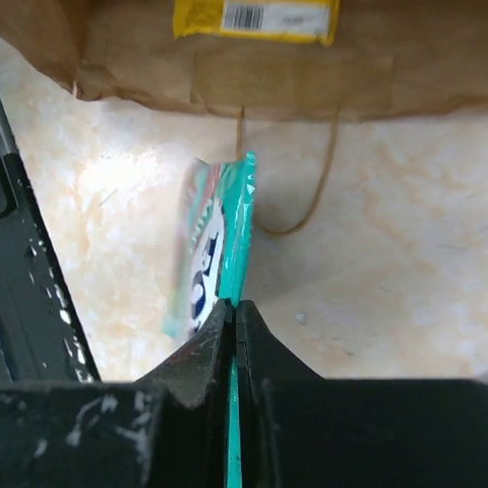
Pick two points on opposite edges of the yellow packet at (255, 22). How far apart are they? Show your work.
True size ≈ 12.4 cm
Edge pixels: (173, 22), (337, 22)
Size in pixels = 337 − 173 = 164 px
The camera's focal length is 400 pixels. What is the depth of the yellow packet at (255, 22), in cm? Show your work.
Depth = focal length × true size ÷ size in pixels = 400 × 12.4 ÷ 164 = 30.2 cm
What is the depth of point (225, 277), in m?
0.141
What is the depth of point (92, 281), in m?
0.321
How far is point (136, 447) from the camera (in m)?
0.030
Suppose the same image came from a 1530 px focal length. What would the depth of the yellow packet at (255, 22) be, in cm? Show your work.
Depth = focal length × true size ÷ size in pixels = 1530 × 12.4 ÷ 164 = 115.7 cm
